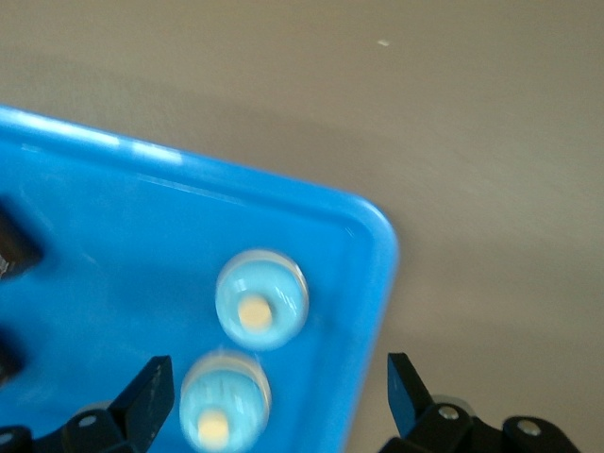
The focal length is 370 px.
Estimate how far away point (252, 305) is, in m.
0.224
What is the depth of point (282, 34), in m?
0.247
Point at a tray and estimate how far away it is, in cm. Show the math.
Location: (137, 222)
Endpoints: (27, 273), (369, 358)
Apparent size = √((369 - 27)² + (358 - 273)²) = 352 px
Actual size ≈ 25.7 cm
Depth = focal length · actual size / apparent size = 370 · 25.7 / 352 = 27.0 cm
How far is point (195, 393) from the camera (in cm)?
24.4
